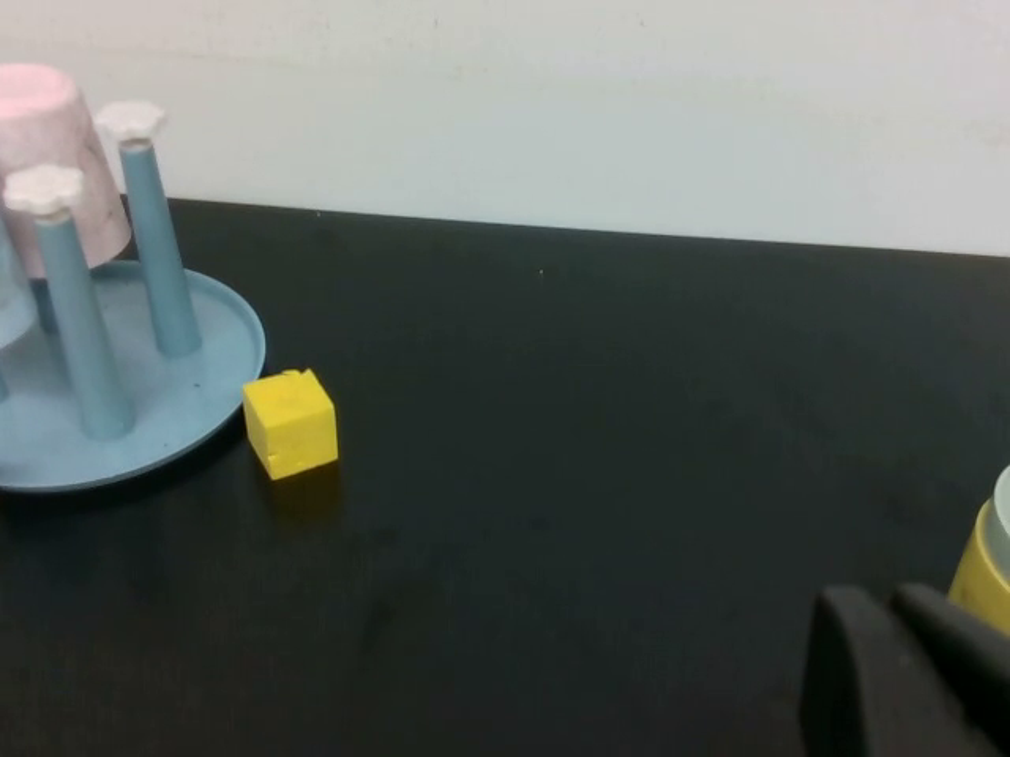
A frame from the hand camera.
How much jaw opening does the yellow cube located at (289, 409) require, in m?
Around 0.045 meters
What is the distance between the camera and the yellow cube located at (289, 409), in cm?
Around 44.0 centimeters
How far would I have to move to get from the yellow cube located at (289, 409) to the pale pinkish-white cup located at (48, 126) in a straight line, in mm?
Around 155 millimeters
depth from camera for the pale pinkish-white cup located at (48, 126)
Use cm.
Around 40.2 centimeters
